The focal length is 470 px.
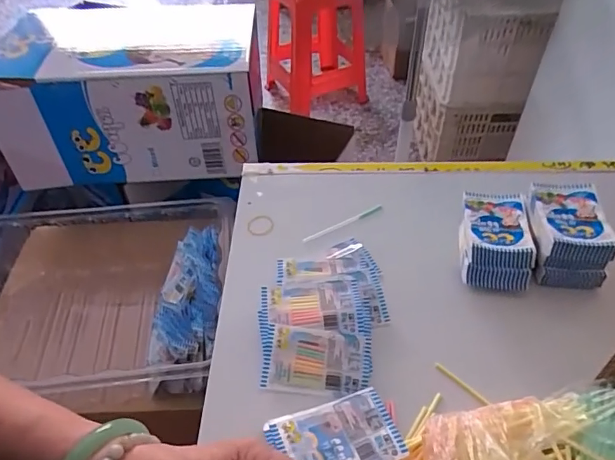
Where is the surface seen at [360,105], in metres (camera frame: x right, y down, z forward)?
(0.232, -0.541, 2.125)

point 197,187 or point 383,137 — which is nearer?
point 197,187

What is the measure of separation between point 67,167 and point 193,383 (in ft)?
1.742

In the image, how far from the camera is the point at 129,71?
819 mm

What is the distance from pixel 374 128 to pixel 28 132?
4.454ft

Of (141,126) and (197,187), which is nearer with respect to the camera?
(141,126)

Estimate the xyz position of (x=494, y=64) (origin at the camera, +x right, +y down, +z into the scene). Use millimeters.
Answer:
(525, -462, 1380)

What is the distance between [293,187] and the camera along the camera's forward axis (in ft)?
2.246

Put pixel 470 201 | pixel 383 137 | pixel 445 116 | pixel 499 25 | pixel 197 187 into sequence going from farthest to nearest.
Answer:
1. pixel 383 137
2. pixel 445 116
3. pixel 499 25
4. pixel 197 187
5. pixel 470 201

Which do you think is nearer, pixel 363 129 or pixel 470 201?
pixel 470 201

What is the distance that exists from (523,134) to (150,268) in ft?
3.907

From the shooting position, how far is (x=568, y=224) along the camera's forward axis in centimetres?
51.9

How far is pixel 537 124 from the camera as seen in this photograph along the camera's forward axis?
146.2 cm

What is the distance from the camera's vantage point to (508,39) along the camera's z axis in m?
1.336

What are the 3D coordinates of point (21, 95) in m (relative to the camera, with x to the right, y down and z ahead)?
(-0.488, -0.227, 0.813)

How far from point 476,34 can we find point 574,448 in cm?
121.3

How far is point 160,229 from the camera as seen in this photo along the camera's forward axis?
0.972 meters

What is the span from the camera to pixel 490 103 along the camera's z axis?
57.67 inches

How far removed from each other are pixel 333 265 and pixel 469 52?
106.5 cm

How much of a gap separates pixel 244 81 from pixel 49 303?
534 mm

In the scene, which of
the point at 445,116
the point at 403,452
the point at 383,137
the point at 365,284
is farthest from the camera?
the point at 383,137

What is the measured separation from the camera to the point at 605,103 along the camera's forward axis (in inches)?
52.70

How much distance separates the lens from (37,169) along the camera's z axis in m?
0.934
